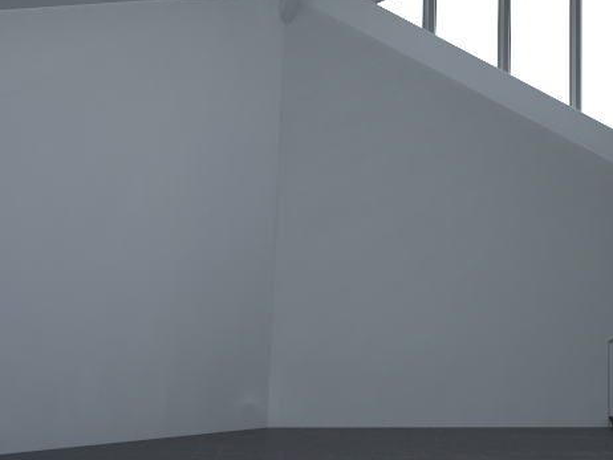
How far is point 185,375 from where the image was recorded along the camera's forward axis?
14.4 metres

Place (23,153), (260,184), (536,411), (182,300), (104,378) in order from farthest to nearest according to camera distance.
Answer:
(536,411)
(260,184)
(182,300)
(104,378)
(23,153)

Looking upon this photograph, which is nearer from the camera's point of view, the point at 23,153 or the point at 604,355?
the point at 23,153

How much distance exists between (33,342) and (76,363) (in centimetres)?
69

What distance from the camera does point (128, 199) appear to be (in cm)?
1346

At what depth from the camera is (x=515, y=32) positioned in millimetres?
18242

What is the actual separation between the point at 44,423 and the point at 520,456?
4982mm

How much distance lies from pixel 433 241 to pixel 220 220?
3.44 metres

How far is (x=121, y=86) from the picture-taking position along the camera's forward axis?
43.9 ft

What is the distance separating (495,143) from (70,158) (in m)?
7.08

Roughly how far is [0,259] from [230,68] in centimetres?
468

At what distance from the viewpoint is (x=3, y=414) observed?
465 inches

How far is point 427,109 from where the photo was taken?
17006 mm

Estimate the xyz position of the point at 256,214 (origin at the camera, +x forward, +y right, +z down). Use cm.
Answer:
(1578, -66, -22)

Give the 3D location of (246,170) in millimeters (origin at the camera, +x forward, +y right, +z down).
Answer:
(15569, -790, -792)

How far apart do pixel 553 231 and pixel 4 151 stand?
28.9 feet

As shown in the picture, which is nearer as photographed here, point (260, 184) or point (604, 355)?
point (260, 184)

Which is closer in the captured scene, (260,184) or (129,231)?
(129,231)

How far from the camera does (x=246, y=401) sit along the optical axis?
50.9ft

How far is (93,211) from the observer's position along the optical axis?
12951 millimetres

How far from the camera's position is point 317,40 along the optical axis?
1658 cm

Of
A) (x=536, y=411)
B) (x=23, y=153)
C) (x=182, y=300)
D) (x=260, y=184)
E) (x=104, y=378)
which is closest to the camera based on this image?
(x=23, y=153)

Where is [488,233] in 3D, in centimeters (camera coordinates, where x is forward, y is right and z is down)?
(1715, 267, 6)
